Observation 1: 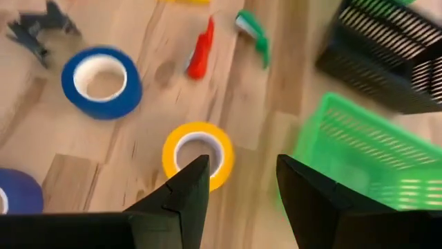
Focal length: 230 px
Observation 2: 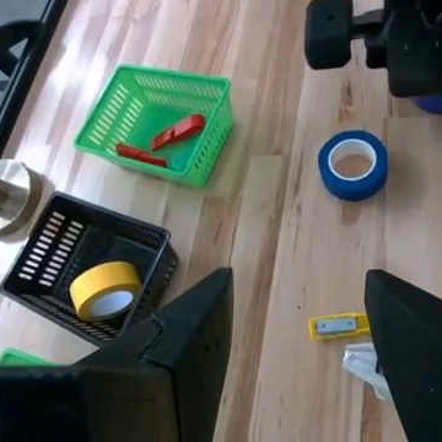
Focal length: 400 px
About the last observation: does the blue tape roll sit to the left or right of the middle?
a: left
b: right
b
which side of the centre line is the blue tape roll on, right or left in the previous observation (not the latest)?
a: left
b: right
a
